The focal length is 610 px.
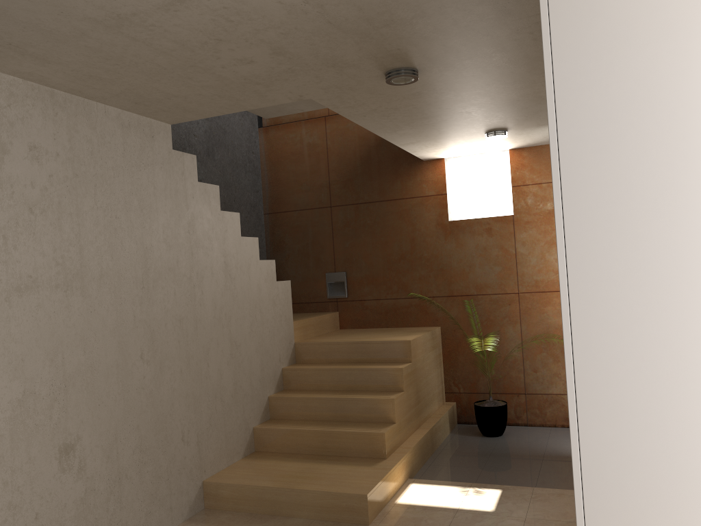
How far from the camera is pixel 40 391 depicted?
2.88 m

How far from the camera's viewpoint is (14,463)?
273cm

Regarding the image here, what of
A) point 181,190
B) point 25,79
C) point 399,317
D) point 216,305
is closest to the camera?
point 25,79

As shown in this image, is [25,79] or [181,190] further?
[181,190]

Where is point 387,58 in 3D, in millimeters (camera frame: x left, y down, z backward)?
(-181, -991, -2943)

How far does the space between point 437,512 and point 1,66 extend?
130 inches

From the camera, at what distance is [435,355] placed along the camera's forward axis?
18.2 feet

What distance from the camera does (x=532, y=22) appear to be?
8.59ft

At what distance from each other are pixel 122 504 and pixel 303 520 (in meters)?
1.05

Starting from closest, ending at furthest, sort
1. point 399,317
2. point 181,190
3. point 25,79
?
point 25,79
point 181,190
point 399,317

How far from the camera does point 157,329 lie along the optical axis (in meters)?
3.66

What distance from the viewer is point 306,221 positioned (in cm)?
633

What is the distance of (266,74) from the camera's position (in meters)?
3.06

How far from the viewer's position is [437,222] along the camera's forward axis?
5.80 meters

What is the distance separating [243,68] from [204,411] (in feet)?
7.41

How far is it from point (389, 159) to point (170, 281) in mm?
2881

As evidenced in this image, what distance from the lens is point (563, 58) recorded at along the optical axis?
1.60 meters

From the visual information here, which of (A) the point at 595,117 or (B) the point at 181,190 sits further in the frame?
(B) the point at 181,190

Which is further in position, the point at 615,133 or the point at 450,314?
the point at 450,314

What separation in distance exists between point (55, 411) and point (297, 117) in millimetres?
4275

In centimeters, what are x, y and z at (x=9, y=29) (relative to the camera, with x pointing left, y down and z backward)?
(132, -90, -234)

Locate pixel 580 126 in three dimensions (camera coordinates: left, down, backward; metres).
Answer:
(-0.60, -0.36, -1.58)

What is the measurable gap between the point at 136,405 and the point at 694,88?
122 inches
